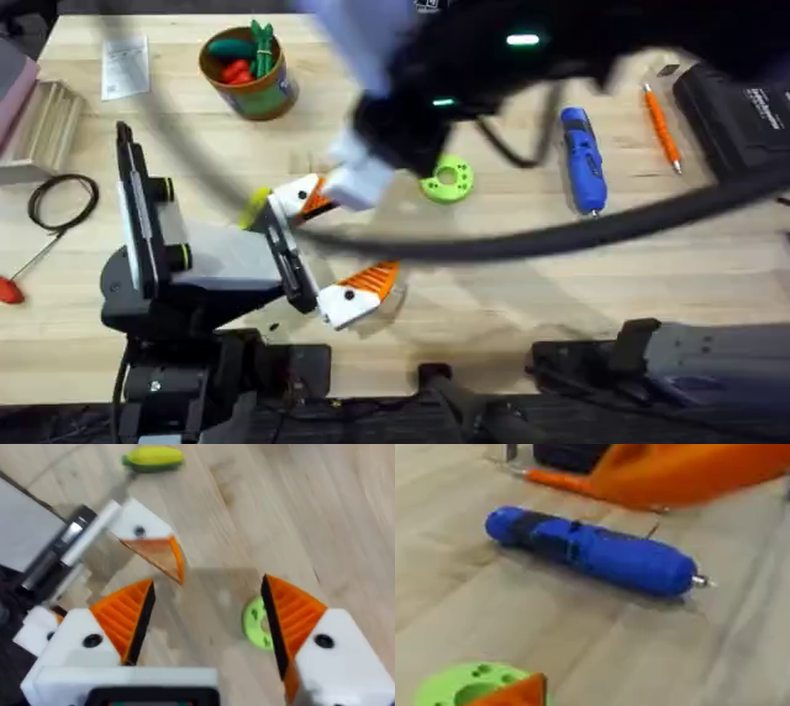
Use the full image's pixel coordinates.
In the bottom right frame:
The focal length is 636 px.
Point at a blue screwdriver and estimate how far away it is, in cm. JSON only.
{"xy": [594, 546], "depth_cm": 56.9}
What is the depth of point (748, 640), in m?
0.531
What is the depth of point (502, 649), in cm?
49.1
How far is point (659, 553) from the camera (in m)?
0.550
